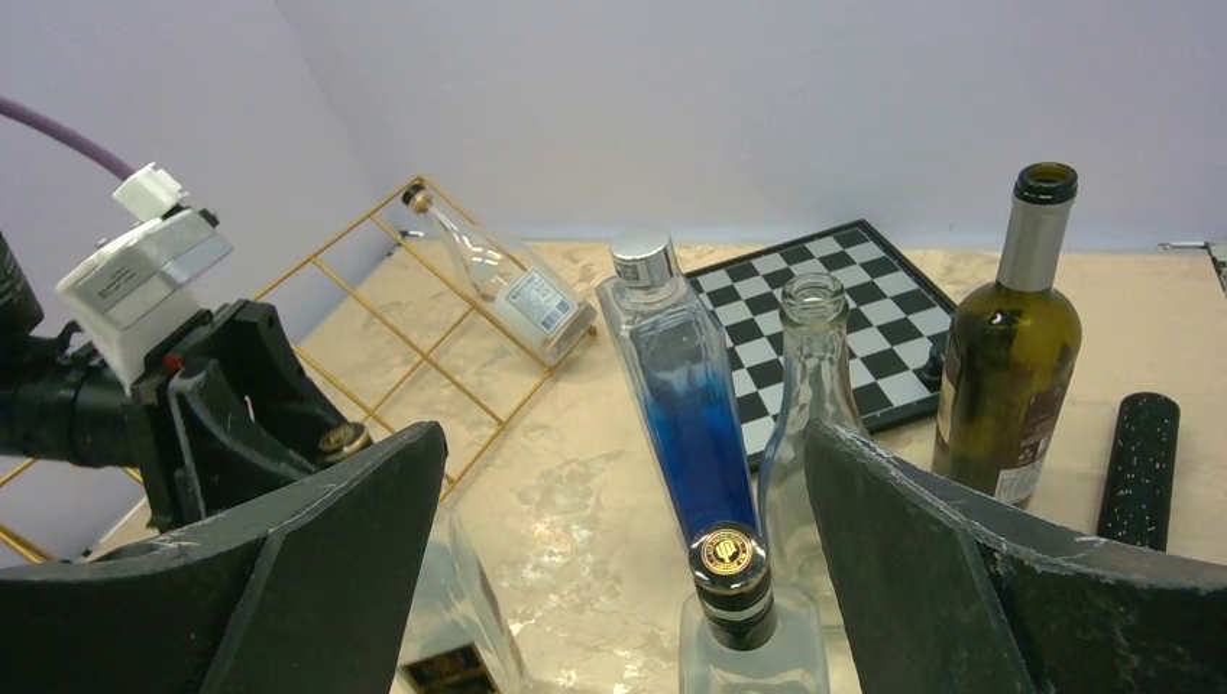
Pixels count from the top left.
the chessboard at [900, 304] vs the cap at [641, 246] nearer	The cap.
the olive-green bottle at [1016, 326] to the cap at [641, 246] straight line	232 mm.
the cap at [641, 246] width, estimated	33 mm.
